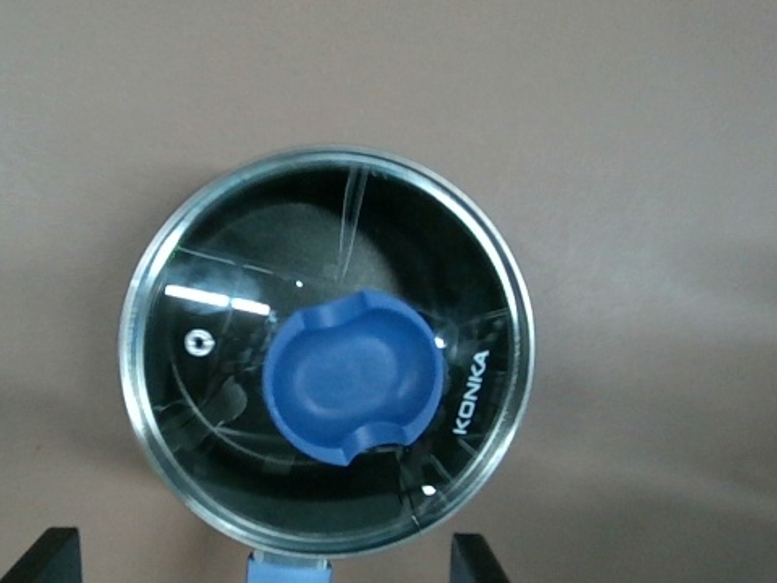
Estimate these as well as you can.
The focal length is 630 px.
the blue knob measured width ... 2.4 inches
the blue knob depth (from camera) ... 8.4 inches
